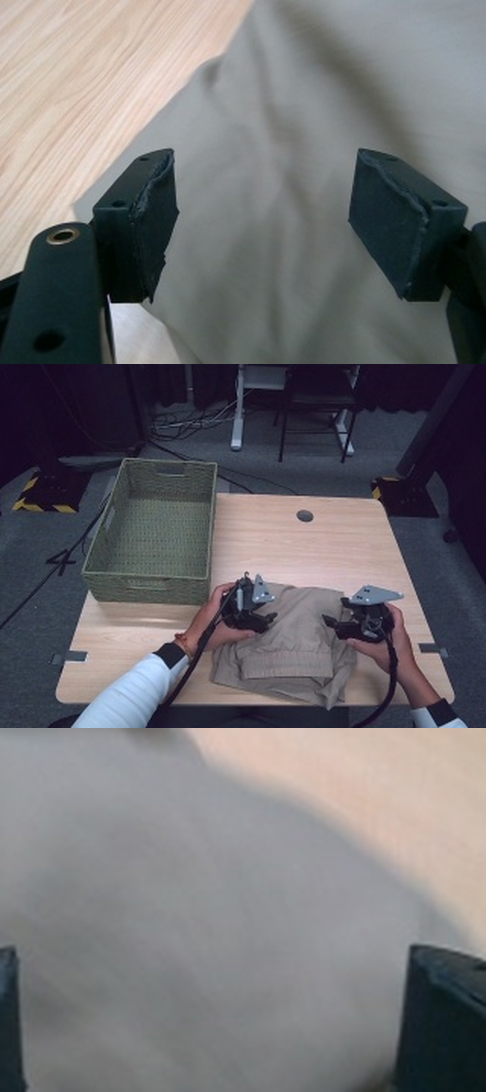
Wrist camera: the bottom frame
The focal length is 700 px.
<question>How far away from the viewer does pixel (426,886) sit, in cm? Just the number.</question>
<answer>20.0</answer>
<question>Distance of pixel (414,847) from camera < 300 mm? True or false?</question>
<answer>true</answer>
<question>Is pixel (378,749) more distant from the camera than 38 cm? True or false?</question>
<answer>false</answer>
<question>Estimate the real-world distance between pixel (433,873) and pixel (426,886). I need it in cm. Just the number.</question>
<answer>0.5</answer>
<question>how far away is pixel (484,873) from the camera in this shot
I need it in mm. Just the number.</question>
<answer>206</answer>
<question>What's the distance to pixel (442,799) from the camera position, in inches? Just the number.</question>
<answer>8.6</answer>
